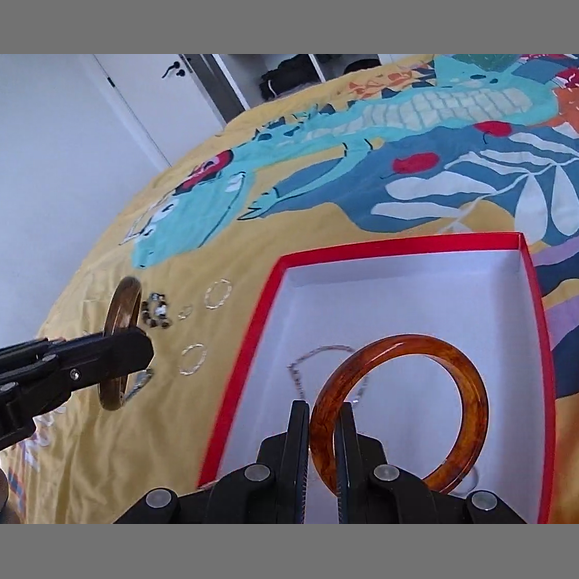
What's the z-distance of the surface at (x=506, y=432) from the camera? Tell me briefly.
About 5.4 inches.
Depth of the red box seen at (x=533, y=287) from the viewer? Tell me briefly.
Approximately 6.1 inches.
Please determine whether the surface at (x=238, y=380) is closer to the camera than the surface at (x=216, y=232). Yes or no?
yes
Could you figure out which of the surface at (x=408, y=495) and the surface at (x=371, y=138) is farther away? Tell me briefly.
I'd go with the surface at (x=371, y=138).
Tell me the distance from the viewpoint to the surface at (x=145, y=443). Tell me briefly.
Estimated at 10.7 inches.
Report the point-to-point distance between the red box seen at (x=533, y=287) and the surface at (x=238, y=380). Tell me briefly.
Close to 8.4 inches.
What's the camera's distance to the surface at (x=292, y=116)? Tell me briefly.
It's roughly 30.3 inches from the lens.
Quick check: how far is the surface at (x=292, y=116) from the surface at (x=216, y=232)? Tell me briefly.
Roughly 19.3 inches in a straight line.
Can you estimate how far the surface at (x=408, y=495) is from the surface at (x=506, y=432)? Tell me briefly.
Roughly 5.0 inches in a straight line.
